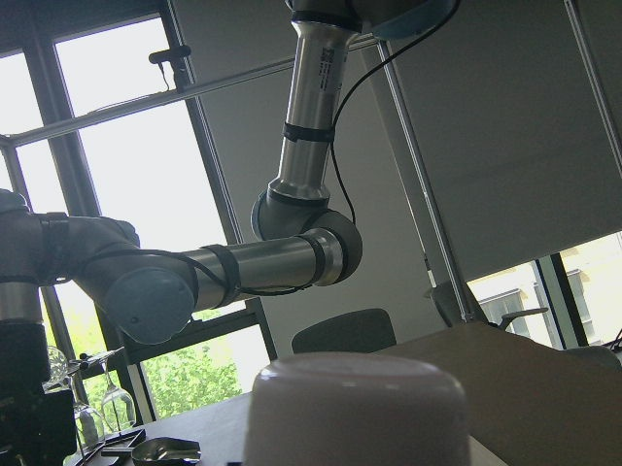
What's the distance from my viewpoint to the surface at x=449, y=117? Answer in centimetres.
272.0 centimetres.
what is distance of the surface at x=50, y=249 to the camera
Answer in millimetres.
475 millimetres.
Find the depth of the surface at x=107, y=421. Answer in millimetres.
1173 millimetres.
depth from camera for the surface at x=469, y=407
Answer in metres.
0.796 metres.
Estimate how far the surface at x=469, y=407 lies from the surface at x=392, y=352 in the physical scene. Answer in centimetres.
48.5 centimetres.
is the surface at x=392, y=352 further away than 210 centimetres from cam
No.
